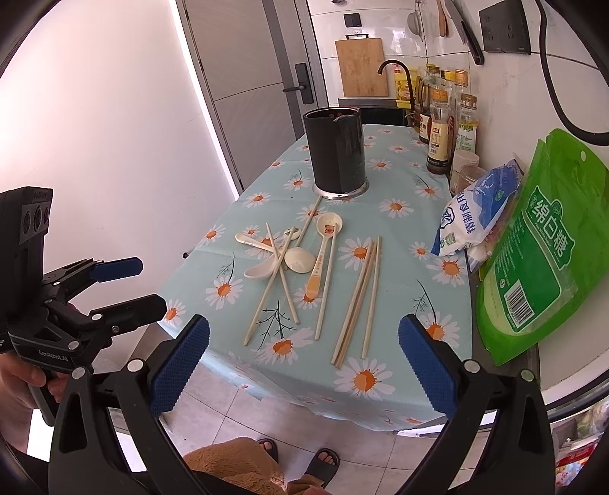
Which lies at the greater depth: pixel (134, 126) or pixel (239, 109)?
Pixel (239, 109) is further away.
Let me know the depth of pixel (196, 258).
I'd say 40.3 centimeters.
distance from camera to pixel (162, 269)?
Its depth is about 145.5 centimeters.
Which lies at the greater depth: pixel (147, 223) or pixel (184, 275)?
Pixel (147, 223), it's more distant.
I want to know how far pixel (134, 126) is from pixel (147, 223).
Estimated: 65.4 centimeters.
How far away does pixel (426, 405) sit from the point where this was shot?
About 17.6 centimeters from the camera.
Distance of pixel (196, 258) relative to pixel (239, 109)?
Roughly 148.5 centimeters.
